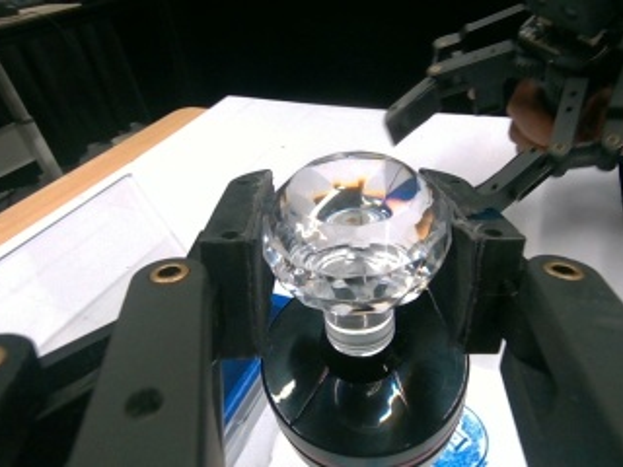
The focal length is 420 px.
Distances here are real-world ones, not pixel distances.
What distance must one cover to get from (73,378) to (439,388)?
7.3 centimetres

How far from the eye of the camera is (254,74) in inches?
46.40

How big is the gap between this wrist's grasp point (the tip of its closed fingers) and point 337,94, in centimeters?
96.9

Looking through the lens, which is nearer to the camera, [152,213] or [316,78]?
[152,213]

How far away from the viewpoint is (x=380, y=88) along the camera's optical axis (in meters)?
0.928

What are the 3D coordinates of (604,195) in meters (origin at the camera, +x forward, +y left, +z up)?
(0.348, -0.248, 0.032)

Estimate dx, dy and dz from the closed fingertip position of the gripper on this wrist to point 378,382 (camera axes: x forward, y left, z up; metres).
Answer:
(-0.013, -0.007, -0.038)

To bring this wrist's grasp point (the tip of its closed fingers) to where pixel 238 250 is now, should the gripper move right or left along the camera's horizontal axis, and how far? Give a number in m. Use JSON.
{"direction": "left", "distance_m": 0.021}

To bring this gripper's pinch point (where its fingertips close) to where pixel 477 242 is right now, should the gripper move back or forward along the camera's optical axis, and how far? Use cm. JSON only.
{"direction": "back", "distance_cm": 2.9}

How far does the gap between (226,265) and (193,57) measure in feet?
4.562

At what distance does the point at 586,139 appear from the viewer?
0.219 m

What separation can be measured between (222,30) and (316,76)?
0.339m

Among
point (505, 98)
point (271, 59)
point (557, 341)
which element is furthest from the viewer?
point (271, 59)

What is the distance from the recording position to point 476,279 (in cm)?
8.1

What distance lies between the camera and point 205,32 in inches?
47.95

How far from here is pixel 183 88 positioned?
1.374 metres

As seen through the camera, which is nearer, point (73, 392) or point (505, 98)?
point (73, 392)

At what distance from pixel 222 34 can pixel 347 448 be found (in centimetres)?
126.7

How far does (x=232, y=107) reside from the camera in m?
0.603

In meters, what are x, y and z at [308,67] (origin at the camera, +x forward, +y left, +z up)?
(1.031, 0.006, 0.407)

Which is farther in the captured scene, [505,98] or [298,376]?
[505,98]

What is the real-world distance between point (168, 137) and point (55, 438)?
0.526 metres

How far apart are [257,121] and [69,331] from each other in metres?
0.354

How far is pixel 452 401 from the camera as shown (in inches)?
3.66

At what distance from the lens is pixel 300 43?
1.009 meters

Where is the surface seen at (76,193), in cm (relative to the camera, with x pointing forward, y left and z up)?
(47.6, 26.1, 4.5)

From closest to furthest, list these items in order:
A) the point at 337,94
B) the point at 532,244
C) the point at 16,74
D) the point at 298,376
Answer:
the point at 298,376 < the point at 532,244 < the point at 337,94 < the point at 16,74
